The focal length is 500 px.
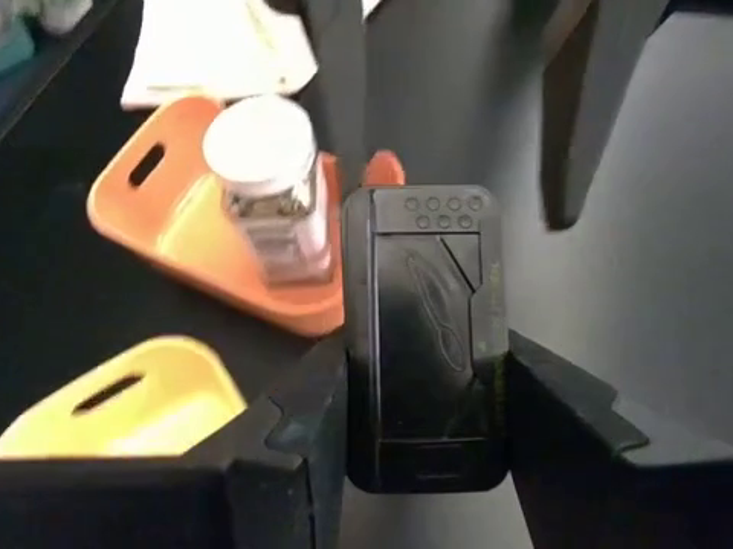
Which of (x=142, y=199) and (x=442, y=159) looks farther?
(x=442, y=159)

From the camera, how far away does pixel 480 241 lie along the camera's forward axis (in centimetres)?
9.6

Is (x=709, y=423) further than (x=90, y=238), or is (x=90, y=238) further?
(x=90, y=238)

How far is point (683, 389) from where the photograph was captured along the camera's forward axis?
0.905 feet

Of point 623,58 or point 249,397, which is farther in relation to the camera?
point 249,397

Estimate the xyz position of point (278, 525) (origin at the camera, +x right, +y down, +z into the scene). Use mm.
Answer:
(-9, 26, 51)

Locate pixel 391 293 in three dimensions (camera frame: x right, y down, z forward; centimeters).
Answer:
(0.5, 0.4, 9.5)

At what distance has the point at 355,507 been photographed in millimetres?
253

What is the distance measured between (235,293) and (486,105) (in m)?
0.259

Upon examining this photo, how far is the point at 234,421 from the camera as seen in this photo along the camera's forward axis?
68 millimetres

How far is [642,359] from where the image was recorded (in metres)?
0.285

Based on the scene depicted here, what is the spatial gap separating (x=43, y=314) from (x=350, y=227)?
0.300 meters

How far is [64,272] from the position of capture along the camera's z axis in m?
0.330

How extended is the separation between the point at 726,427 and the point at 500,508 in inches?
5.20

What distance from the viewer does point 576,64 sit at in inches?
4.75

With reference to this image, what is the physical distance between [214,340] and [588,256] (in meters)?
0.242

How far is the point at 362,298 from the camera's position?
9.5 centimetres

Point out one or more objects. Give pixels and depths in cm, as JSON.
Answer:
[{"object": "dark-capped spice jar", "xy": [283, 221], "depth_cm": 24.0}, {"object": "white-capped jar", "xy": [266, 182], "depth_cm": 21.4}]
